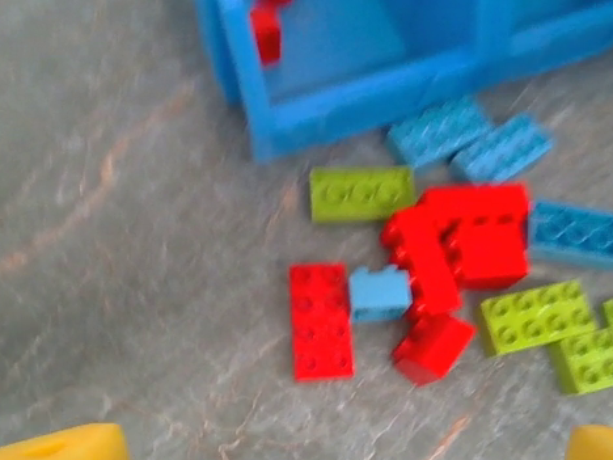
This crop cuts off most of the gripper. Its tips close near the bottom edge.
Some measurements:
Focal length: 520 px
Operator: What distance separates the blue three-compartment bin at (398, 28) from the camera? Give it in mm. Roughly is fine. Spell it out.
Robot: Three hundred seventy-two millimetres
Operator: Does the end effector have to travel left to line up with the light blue brick at (380, 295)? (yes/no)
Robot: No
Operator: What translation, sideways and vertical only, points the jaws at the blue three-compartment bin? Give it in mm. Roughly is fine. Spell it out.
Robot: Right by thirty-eight millimetres, then up by sixty millimetres
